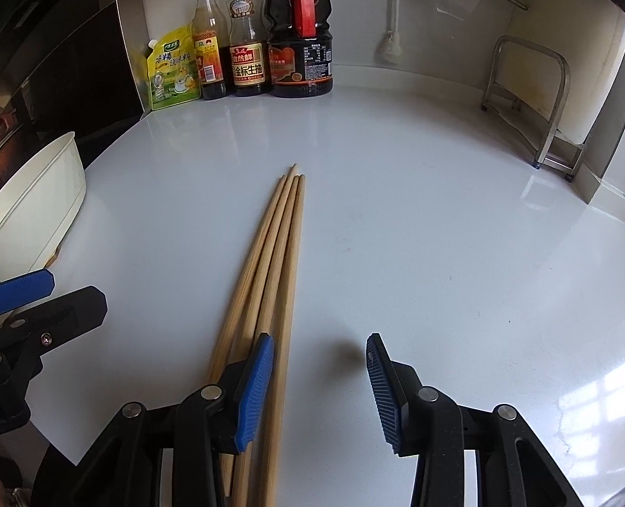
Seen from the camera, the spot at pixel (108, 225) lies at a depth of 8.1 in.
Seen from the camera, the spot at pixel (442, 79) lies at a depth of 14.9 in.
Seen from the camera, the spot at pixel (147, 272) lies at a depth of 6.5 in.
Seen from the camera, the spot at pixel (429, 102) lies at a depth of 14.8 in.
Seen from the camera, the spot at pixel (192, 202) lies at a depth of 8.3 in.
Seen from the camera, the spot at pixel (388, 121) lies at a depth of 12.0 in.
